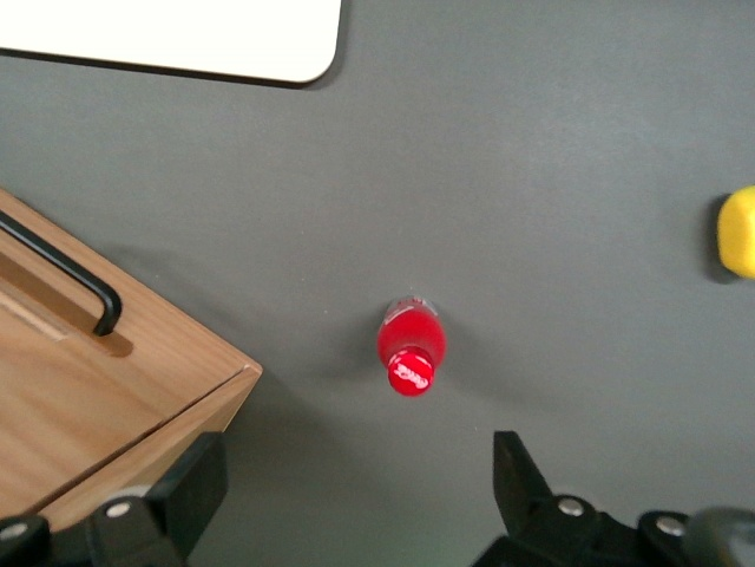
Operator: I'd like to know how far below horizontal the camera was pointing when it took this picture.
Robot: ~84°
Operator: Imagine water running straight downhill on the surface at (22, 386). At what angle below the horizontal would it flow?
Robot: ~90°
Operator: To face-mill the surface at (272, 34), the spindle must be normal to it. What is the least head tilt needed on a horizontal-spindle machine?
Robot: ~88°
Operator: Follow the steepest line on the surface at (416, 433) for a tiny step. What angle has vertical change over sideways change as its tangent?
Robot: ~0°
